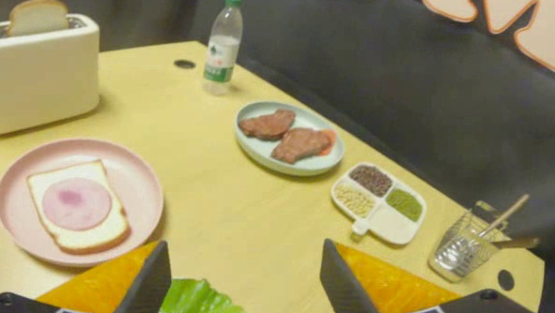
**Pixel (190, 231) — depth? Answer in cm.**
36.7 centimeters

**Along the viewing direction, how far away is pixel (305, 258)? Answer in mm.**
375 millimeters

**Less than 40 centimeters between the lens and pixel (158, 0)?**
nope

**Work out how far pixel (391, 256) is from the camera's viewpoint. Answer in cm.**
40.3 centimeters

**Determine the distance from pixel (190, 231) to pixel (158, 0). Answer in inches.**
34.9 inches

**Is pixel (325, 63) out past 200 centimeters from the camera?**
nope

